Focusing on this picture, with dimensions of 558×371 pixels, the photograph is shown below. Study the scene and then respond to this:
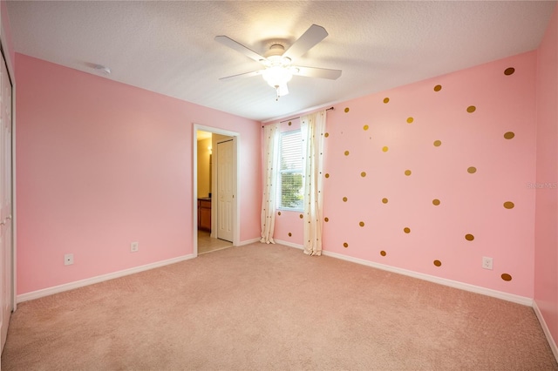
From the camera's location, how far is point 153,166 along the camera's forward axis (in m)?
3.29

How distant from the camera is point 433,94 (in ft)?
9.32

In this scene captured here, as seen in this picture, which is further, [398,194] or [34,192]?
[398,194]

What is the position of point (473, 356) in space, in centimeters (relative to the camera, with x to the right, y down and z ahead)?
(130, 114, 163)

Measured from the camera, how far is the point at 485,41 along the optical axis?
2104 mm

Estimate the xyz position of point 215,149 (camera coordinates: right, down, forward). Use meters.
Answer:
(-1.31, -0.75, 5.07)

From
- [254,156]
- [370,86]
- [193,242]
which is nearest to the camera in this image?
[370,86]

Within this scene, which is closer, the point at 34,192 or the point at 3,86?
the point at 3,86

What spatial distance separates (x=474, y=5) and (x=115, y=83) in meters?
3.53

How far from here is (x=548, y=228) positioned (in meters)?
1.85

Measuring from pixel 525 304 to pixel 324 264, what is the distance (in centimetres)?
202

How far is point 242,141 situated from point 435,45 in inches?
123

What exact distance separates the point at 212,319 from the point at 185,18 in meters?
2.40

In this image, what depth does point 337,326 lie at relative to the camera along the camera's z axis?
1.97 metres

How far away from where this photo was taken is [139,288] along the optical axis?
2.64 metres

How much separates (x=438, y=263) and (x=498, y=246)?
23.0 inches

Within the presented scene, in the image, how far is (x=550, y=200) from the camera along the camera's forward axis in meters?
1.83

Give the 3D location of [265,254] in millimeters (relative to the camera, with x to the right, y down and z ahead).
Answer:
(-215, 1104, 3896)

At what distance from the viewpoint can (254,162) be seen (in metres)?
4.70

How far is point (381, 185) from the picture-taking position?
327cm

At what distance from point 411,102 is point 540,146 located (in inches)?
50.9

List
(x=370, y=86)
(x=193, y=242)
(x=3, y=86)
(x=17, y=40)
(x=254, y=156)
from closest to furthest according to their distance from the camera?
1. (x=3, y=86)
2. (x=17, y=40)
3. (x=370, y=86)
4. (x=193, y=242)
5. (x=254, y=156)

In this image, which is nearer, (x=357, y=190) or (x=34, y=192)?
(x=34, y=192)
